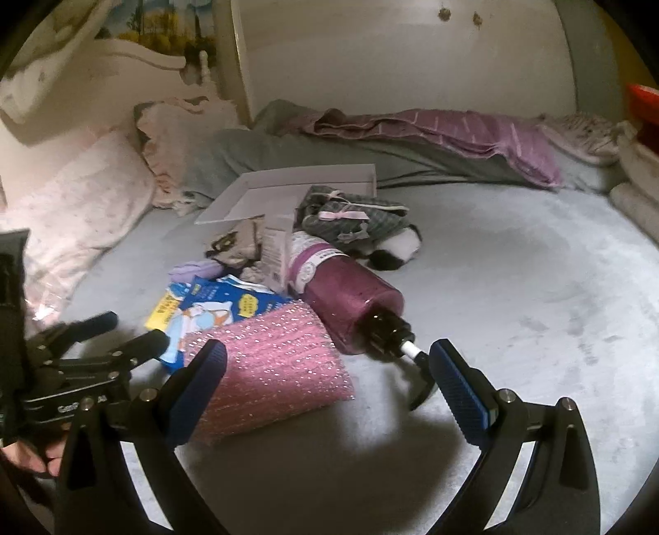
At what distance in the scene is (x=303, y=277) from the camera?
20.1cm

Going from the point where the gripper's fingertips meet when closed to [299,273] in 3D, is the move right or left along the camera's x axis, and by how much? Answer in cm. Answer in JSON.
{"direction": "left", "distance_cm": 2.4}

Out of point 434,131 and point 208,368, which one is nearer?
point 208,368

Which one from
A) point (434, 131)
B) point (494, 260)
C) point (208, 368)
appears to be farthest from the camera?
point (434, 131)

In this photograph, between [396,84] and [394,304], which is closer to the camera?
[394,304]

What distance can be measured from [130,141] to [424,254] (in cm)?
97.9

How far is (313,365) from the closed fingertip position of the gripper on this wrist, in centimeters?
3.1

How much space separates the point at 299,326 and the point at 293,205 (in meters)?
0.292

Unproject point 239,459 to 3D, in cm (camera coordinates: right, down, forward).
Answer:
(-5.4, 11.6, 11.8)

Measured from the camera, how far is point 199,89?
2.982 ft

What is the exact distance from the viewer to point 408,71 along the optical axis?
88.4 cm

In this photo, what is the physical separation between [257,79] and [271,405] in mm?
1476

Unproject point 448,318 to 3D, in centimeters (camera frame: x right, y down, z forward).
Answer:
(9.9, 3.9, 18.7)

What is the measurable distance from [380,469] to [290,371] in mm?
81

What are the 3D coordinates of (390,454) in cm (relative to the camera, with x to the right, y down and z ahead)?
(3.6, 10.4, 11.3)

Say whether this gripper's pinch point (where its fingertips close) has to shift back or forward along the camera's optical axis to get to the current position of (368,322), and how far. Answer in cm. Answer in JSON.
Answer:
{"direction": "forward", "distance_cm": 4.0}

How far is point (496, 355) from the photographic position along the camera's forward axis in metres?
0.148

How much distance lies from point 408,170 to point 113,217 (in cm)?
73.2

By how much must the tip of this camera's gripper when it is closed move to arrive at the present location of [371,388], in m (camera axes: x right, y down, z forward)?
(0.028, 0.041, 0.024)

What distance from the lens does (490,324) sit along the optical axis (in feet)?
0.565

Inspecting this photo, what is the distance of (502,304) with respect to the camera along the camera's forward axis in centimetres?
18.4

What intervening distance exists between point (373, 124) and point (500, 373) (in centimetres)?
46.5

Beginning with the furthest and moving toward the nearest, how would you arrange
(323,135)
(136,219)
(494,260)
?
(136,219), (323,135), (494,260)

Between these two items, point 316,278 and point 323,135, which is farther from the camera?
point 323,135

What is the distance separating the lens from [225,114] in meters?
0.975

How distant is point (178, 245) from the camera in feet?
1.273

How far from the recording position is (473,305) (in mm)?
192
